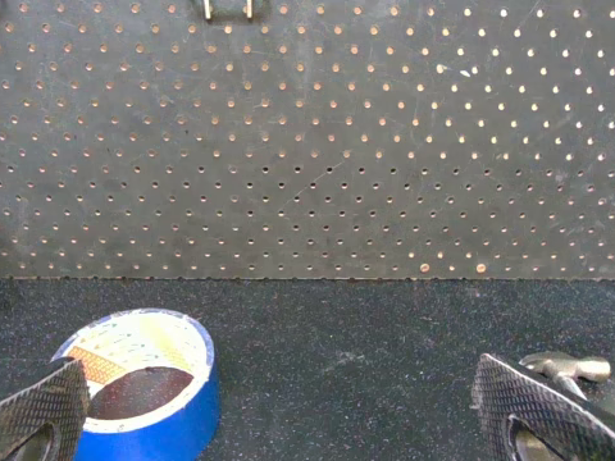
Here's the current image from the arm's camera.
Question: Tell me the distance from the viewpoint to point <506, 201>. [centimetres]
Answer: 36.1

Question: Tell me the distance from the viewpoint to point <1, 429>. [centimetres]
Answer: 6.5

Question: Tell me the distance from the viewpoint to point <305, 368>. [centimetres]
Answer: 29.4

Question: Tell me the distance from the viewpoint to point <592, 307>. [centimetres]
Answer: 36.7

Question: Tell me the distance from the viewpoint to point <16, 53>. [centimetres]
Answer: 28.7

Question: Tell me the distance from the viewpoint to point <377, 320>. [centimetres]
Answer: 33.9

